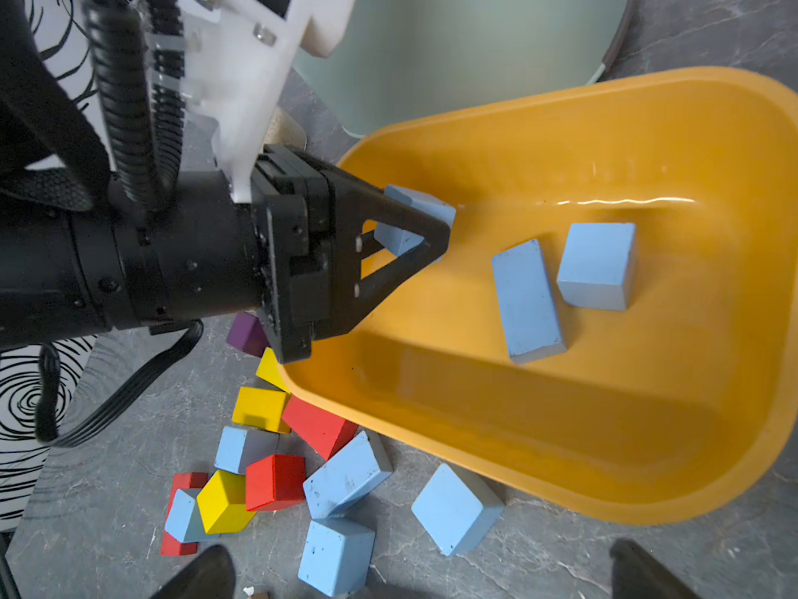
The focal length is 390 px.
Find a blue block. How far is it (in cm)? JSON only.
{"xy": [527, 306], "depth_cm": 21.0}
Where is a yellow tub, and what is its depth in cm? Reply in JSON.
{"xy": [639, 426], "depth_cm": 18.1}
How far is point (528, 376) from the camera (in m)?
0.215
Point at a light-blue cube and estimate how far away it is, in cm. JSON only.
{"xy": [601, 255], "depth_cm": 18.3}
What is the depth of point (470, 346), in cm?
23.9
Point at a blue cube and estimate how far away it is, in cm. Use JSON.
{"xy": [357, 468], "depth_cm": 24.4}
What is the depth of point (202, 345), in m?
0.408
